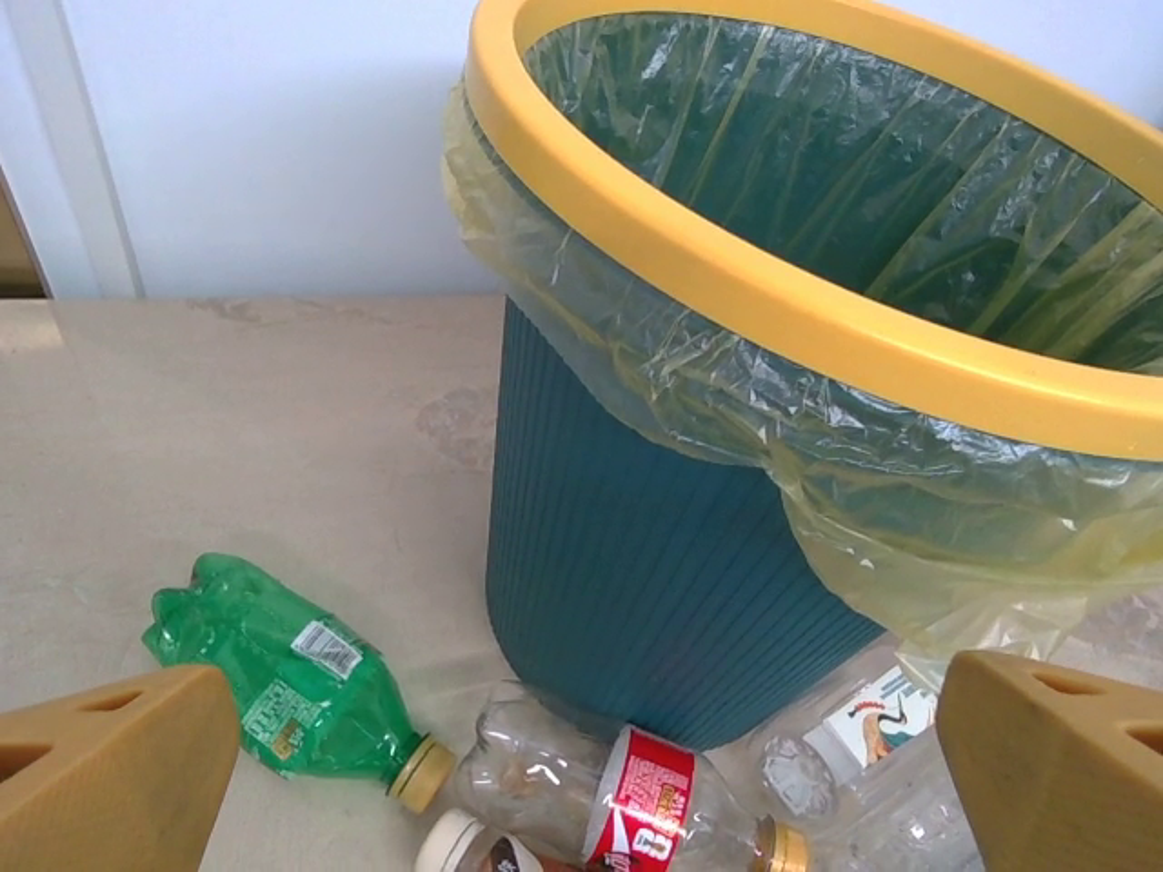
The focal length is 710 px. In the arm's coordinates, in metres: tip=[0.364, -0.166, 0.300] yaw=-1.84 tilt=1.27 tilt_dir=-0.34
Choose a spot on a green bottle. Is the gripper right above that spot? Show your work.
Green bottle: at (293, 682)
Where the gripper would land: below the picture
Gap right in the picture ≈ -0.082 m
Gap up in the picture ≈ 0.113 m
Picture right, in the arm's axes = (cos(yaw), sin(yaw)) = (cos(-1.84), sin(-1.84)) = (-0.266, -0.964)
Picture up, in the arm's axes = (-sin(yaw), cos(yaw)) = (0.964, -0.266)
Move = gap right × picture right + gap up × picture up = -0.082 × (-0.266, -0.964) + 0.113 × (0.964, -0.266) = (0.131, 0.049) m
New position = tip + move = (0.364, -0.166) + (0.131, 0.049) = (0.495, -0.117) m
Distance to move = √(0.131² + 0.049²) = 0.140 m
Lined up (within 0.02 m)? 0.140 ≥ 0.02, so no
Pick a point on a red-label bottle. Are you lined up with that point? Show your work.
Red-label bottle: at (636, 800)
Where the gripper would land: below the picture
Gap right in the picture ≈ 0.074 m
Gap up in the picture ≈ 0.064 m
Picture right, in the arm's axes = (cos(yaw), sin(yaw)) = (cos(-1.84), sin(-1.84)) = (-0.266, -0.964)
Picture up, in the arm's axes = (-sin(yaw), cos(yaw)) = (0.964, -0.266)
Move = gap right × picture right + gap up × picture up = 0.074 × (-0.266, -0.964) + 0.064 × (0.964, -0.266) = (0.042, -0.088) m
New position = tip + move = (0.364, -0.166) + (0.042, -0.088) = (0.406, -0.254) m
Distance to move = √(0.042² + (-0.088)²) = 0.098 m
Lined up (within 0.02 m)? 0.098 ≥ 0.02, so no
